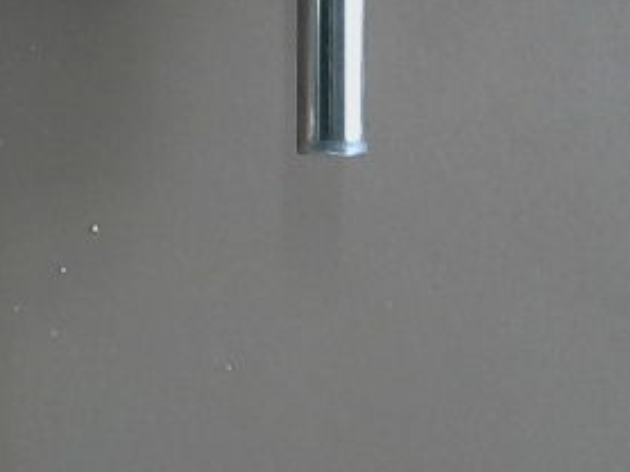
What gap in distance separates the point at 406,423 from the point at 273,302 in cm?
5.9

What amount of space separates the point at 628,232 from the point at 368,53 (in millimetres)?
102

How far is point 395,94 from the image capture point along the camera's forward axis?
1.066 ft

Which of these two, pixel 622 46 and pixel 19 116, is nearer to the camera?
pixel 19 116

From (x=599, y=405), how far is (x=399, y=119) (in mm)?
114

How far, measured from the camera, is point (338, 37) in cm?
26.5

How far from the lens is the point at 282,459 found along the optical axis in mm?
342

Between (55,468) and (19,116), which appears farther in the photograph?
(55,468)

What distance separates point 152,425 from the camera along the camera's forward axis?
1.097 feet

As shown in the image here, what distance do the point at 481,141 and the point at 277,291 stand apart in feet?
0.260

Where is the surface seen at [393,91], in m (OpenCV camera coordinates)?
(0.024, -0.045, 0.325)

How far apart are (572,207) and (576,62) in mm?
46

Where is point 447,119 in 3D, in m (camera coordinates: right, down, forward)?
(0.041, -0.037, 0.329)

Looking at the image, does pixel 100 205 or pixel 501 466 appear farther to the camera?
pixel 501 466

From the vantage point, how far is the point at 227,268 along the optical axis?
0.328m

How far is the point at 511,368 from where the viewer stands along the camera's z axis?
1.139 ft

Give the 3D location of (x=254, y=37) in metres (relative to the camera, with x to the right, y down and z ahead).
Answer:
(-0.018, -0.060, 0.316)

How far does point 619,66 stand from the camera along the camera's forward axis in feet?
1.093

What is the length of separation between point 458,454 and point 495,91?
11.7 centimetres

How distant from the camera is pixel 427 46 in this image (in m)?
0.324

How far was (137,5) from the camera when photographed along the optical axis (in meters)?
0.309
